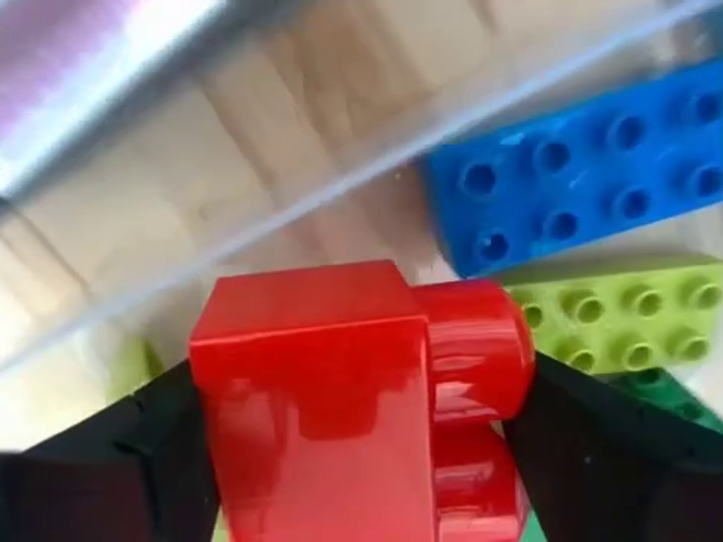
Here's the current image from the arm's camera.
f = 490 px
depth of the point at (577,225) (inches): 5.1
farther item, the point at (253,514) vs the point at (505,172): point at (505,172)
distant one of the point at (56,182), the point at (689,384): point at (689,384)
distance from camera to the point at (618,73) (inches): 5.1
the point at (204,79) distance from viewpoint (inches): 4.6
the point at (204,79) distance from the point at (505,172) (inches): 3.1
